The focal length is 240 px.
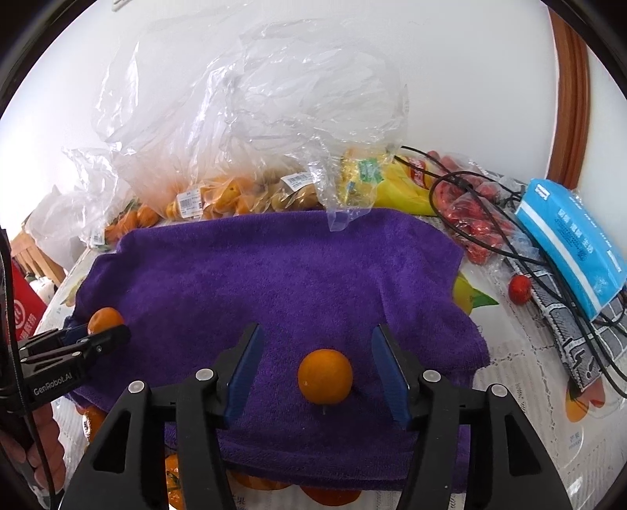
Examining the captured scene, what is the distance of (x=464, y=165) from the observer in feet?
0.89

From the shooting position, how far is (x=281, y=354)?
0.524 ft

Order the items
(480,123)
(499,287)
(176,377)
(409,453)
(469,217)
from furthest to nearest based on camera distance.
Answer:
(480,123) > (469,217) > (499,287) > (176,377) > (409,453)

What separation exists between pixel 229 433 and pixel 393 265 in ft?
0.57

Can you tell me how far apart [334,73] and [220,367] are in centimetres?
19.1

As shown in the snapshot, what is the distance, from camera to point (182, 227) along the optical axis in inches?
9.48

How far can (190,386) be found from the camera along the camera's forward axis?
2.58 inches

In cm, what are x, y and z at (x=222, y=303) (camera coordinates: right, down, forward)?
(-8.4, 3.2, 19.8)

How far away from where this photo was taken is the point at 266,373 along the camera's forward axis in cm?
15.0

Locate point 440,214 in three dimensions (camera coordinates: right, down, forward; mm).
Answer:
(119, -51, 210)

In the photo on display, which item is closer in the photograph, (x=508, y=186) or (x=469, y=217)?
(x=469, y=217)

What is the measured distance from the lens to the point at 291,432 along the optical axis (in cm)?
11.9

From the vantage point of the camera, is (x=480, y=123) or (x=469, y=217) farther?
(x=480, y=123)

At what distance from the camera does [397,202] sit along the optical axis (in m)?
0.25

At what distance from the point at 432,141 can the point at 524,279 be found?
0.27 metres

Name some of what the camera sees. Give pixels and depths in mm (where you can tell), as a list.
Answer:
- blue tissue pack [572,243]
- yellow packet [392,188]: 252 mm
- small orange fruit [325,376]: 120 mm

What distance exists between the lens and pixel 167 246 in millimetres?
247

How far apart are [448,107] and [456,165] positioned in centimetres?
11.3
